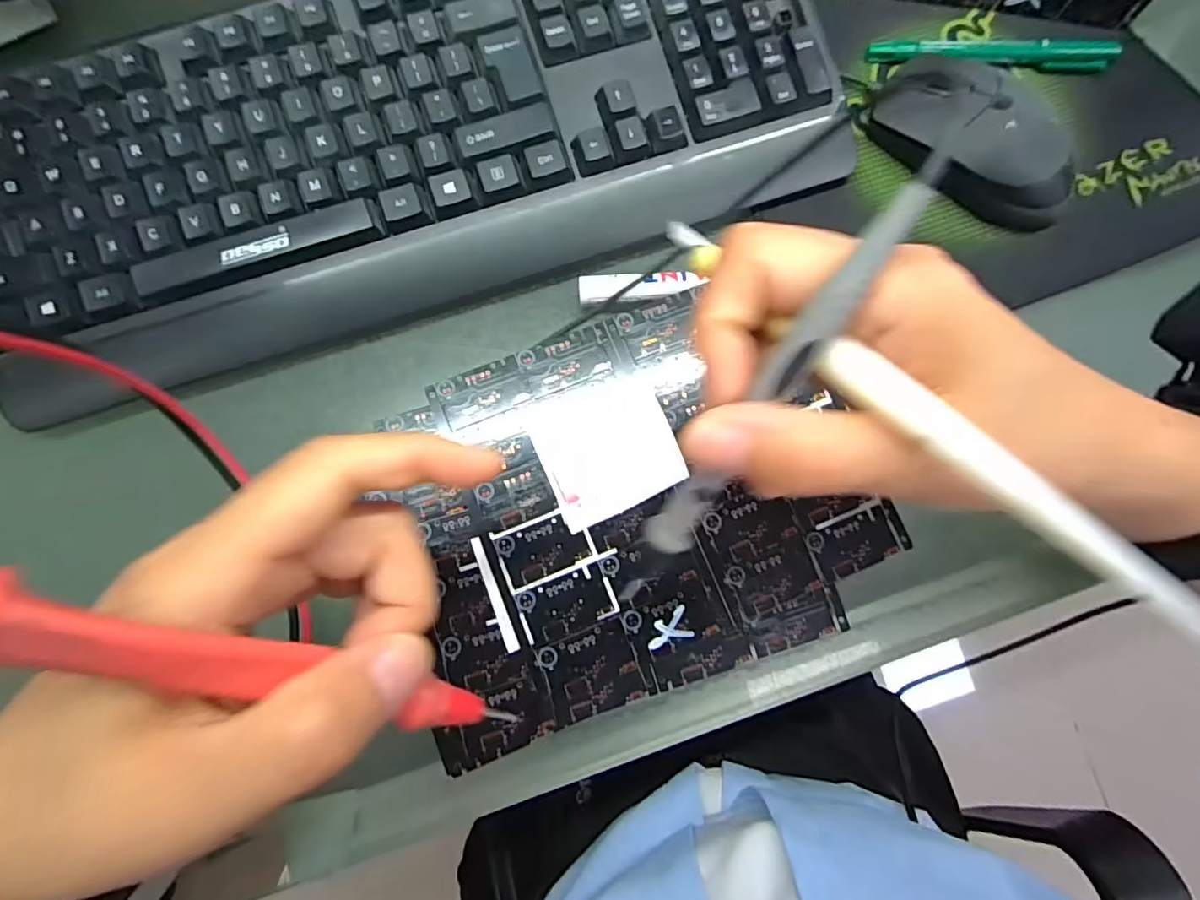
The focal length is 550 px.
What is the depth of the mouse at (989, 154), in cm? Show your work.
Edges: (896, 73), (1071, 197)
Real size: about 11.0 cm
Size in pixels = sqrt((1071 - 896)^2 + (197 - 73)^2) = 214 px
Distance = focal length * real size / size in pixels = 550 * 11.0 / 214 = 28.3 cm
